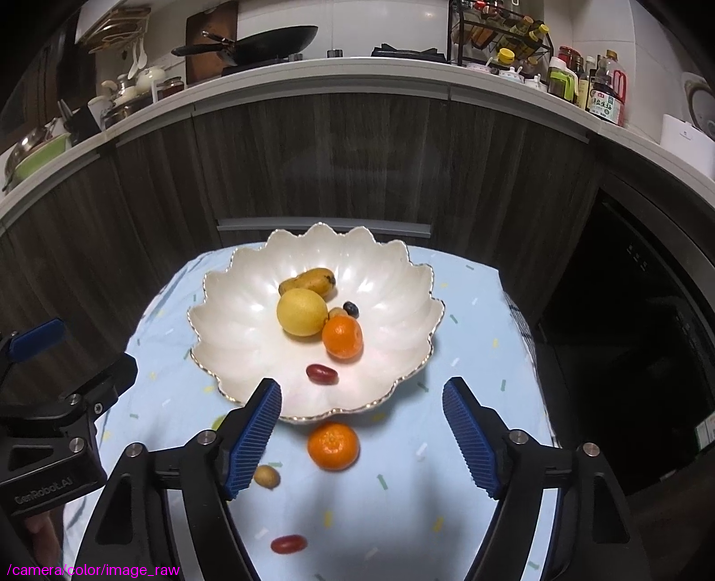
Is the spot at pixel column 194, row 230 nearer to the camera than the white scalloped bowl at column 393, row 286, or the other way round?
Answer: the white scalloped bowl at column 393, row 286
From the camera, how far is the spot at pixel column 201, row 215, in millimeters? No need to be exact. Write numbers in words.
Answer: six hundred fifty-four millimetres
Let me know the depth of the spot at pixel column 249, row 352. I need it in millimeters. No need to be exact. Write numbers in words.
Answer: three hundred three millimetres
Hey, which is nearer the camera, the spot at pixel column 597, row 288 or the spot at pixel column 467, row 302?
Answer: the spot at pixel column 467, row 302
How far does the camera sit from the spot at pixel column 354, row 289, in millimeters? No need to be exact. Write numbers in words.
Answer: three hundred seventy-eight millimetres
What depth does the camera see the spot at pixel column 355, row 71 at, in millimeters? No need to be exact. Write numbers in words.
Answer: three hundred seventy-five millimetres
